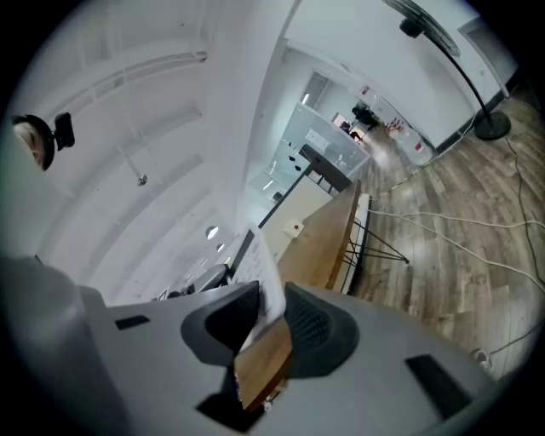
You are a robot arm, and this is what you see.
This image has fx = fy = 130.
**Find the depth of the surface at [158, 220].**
Around 2.861 m.

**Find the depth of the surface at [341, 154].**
Around 3.029 m.

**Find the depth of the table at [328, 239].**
Around 0.491 m.

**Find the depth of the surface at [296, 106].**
Around 2.658 m.

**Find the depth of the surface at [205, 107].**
Around 1.871 m.

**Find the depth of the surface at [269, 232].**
Around 0.974 m.

